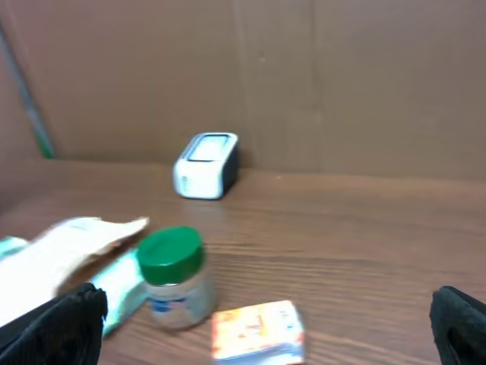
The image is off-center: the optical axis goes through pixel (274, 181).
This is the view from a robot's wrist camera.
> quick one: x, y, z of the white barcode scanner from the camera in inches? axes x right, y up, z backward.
-4.6, 0.9, -22.5
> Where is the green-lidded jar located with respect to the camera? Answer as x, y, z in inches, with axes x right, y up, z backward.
-3.7, -2.8, -11.8
